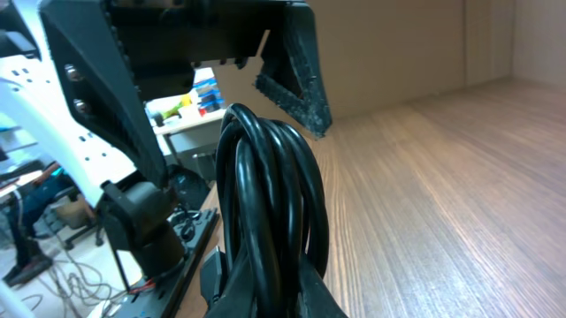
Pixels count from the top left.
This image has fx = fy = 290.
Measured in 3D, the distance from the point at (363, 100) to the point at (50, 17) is 79.7 cm.
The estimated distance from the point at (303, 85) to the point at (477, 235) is 29.9 cm.
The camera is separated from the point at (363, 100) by 82.4 cm.
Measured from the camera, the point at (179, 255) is 40.3 cm away.
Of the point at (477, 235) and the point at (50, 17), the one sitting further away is the point at (477, 235).
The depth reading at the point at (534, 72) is 67.1 cm.
